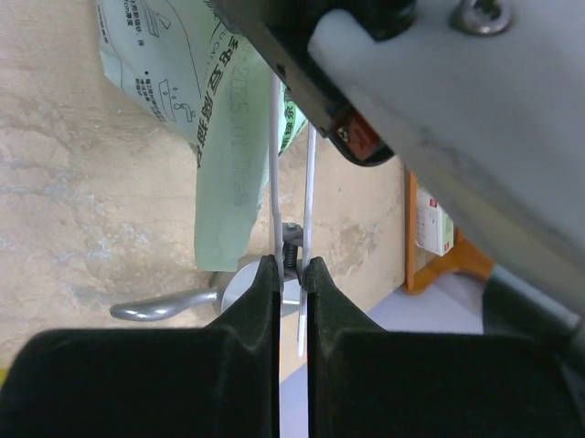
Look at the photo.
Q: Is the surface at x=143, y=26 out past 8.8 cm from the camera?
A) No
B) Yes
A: B)
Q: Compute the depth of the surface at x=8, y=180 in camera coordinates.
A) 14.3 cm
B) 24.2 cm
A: B)
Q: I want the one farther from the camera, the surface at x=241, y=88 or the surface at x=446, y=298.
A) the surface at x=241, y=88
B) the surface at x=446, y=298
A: B)
